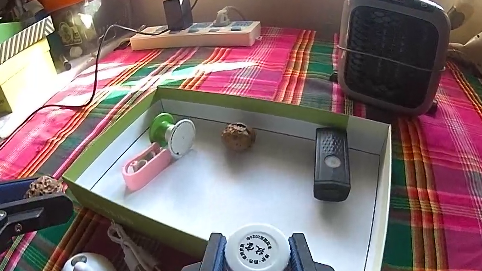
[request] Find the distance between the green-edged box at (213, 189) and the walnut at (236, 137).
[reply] approximately 1.9 inches
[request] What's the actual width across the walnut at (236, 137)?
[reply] approximately 1.1 inches
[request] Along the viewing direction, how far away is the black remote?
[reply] approximately 8.7 inches
